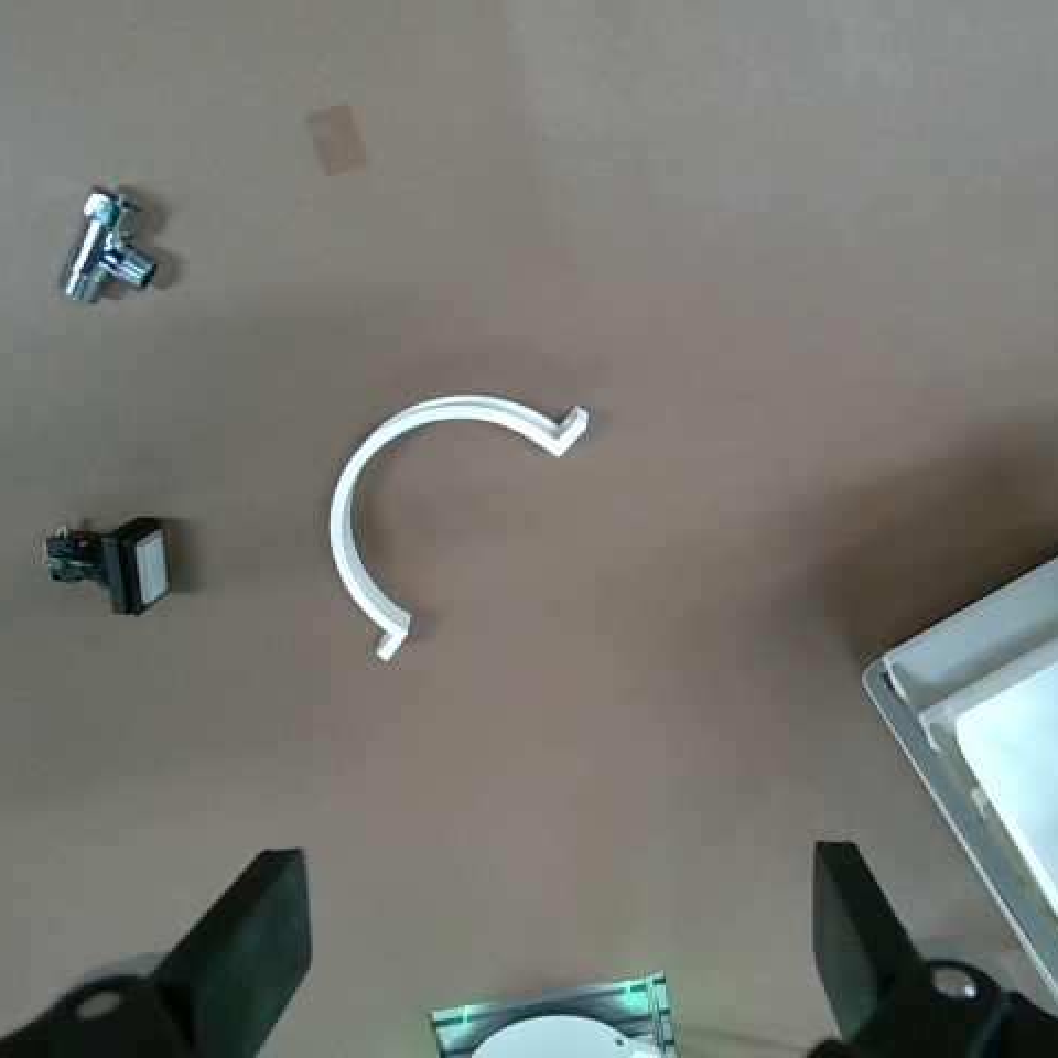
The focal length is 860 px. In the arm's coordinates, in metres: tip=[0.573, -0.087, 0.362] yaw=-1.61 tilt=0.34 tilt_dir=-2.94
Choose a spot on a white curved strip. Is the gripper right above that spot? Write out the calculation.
White curved strip: at (552, 435)
Going straight down, the gripper lands at: (545, 390)
Gap right in the picture ≈ 0.003 m
Gap up in the picture ≈ -0.021 m
Picture right, in the arm's axes = (cos(yaw), sin(yaw)) = (cos(-1.61), sin(-1.61)) = (-0.039, -0.999)
Picture up, in the arm's axes = (-sin(yaw), cos(yaw)) = (0.999, -0.039)
Move = gap right · picture right + gap up · picture up = 0.003 · (-0.039, -0.999) + (-0.021) · (0.999, -0.039) = (-0.021, -0.002) m
Target = tip + move = (0.573, -0.087) + (-0.021, -0.002) = (0.552, -0.089) m
Length of the move = √((-0.021)² + (-0.002)²) = 0.021 m
Lined up (within 0.02 m)? 0.021 ≥ 0.02, so no
